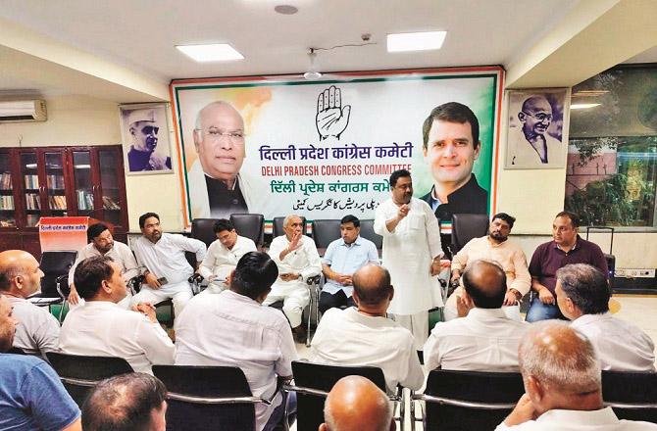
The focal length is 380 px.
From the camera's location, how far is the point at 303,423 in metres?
1.60

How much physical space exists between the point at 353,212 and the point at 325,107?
138 cm

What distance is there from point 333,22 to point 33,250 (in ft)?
17.7

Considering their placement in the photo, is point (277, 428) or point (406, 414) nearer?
point (277, 428)

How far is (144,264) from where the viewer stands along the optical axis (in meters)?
3.79

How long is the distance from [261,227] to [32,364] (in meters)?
3.36

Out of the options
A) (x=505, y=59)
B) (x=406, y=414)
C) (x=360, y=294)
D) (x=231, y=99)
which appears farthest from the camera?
(x=231, y=99)

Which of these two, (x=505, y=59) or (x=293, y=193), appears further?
(x=293, y=193)

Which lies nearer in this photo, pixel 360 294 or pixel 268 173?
pixel 360 294

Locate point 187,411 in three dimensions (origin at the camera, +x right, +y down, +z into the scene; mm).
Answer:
(-569, 795, 1553)

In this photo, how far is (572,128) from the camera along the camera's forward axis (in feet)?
15.2

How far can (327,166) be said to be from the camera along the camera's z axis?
498 centimetres

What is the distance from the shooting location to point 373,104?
476 centimetres

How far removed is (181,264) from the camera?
3875 mm

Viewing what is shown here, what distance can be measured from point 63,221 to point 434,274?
15.9 feet

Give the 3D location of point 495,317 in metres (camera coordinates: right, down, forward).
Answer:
(0.69, 0.42, 1.58)

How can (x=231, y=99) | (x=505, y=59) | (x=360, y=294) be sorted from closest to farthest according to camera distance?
(x=360, y=294), (x=505, y=59), (x=231, y=99)

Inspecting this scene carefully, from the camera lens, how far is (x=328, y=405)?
35.6 inches

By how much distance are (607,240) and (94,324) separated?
5270 mm

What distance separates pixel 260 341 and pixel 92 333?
0.73m

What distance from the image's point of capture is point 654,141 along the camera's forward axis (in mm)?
4562

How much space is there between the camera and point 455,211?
4770mm

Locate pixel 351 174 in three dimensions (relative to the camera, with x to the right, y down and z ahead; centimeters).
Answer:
(30, -52, 495)
